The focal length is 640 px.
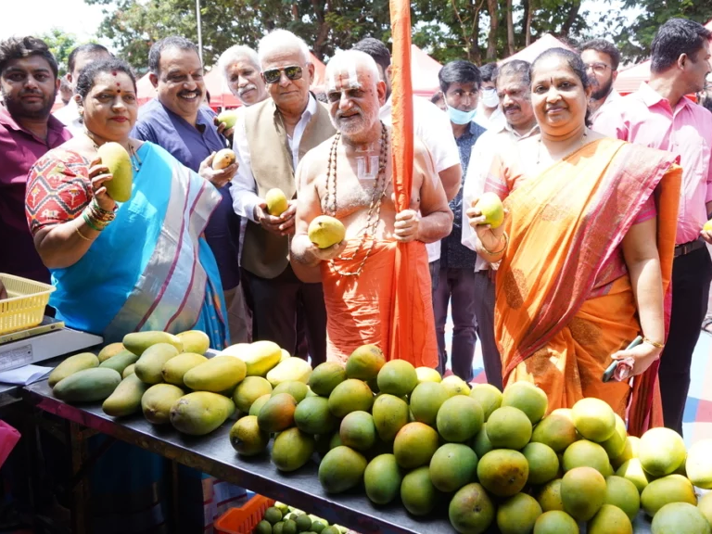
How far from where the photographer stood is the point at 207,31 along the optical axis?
22859mm

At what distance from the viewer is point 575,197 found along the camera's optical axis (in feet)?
7.42

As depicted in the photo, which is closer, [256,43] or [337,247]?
[337,247]

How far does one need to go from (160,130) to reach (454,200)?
1812 mm

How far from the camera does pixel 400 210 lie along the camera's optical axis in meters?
2.38

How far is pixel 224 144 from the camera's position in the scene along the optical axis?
368cm

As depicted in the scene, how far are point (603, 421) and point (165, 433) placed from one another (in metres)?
1.12

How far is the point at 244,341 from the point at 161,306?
3.70 feet

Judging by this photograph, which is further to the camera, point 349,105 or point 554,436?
point 349,105

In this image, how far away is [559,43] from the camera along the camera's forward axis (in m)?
9.07

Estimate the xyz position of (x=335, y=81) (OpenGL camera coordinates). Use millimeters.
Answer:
(-84, 758, -2633)

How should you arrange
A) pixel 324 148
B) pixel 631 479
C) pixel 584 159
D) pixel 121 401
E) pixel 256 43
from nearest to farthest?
pixel 631 479
pixel 121 401
pixel 584 159
pixel 324 148
pixel 256 43

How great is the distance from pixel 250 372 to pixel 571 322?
119 centimetres

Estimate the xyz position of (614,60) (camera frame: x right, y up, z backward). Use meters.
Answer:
(1.74, 1.39, -4.25)

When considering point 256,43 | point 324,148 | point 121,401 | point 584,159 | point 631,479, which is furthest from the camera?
point 256,43

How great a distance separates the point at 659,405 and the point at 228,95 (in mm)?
12963

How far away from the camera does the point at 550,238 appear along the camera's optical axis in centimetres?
231

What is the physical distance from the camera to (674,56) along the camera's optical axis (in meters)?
3.11

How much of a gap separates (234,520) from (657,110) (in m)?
2.65

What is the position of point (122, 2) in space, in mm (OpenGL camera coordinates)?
(-9038, 10292, -25614)

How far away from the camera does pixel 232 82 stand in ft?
13.2

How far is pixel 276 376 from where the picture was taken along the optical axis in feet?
6.09

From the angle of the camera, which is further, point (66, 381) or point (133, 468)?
point (133, 468)
